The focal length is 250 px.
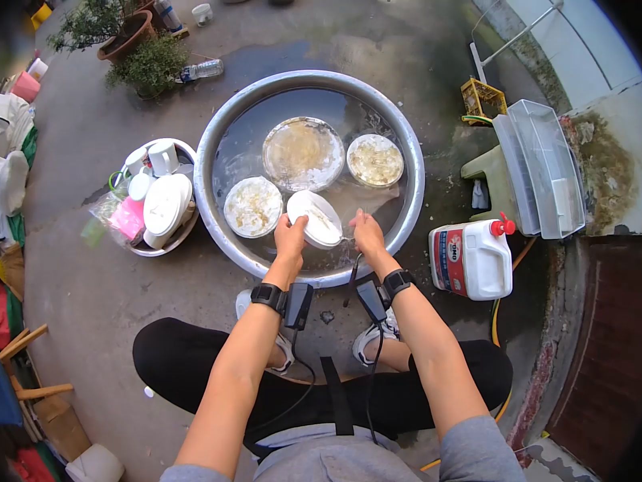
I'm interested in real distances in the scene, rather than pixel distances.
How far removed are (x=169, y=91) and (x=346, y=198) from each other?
0.776m

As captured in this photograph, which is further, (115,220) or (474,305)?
(474,305)

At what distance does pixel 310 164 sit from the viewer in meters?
0.574

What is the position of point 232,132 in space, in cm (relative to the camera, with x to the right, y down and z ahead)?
(-22.6, -28.5, 56.9)

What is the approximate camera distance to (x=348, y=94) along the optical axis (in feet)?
1.861

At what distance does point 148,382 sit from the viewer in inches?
9.29

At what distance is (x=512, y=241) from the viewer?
0.721 metres

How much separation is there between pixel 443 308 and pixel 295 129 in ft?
2.254

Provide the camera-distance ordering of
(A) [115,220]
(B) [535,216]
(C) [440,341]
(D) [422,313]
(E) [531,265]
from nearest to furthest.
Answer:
1. (C) [440,341]
2. (D) [422,313]
3. (B) [535,216]
4. (A) [115,220]
5. (E) [531,265]

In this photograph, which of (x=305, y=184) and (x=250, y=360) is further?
(x=305, y=184)

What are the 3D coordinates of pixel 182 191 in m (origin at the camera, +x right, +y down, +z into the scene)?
(-0.307, -0.112, 0.483)

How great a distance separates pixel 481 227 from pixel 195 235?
75.8 centimetres

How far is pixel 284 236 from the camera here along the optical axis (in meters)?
0.445

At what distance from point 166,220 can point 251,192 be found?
8.49 inches

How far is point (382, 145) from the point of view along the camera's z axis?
0.585 m

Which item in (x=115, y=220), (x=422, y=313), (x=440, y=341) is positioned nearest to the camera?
(x=440, y=341)

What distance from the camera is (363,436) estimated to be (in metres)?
0.335

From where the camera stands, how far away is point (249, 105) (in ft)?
1.852

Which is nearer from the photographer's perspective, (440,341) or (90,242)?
(440,341)

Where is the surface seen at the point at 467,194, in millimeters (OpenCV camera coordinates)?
(492, -157, 715)

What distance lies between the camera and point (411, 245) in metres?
0.712

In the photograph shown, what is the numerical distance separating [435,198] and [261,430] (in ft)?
2.528

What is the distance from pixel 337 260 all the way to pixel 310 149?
0.275 m
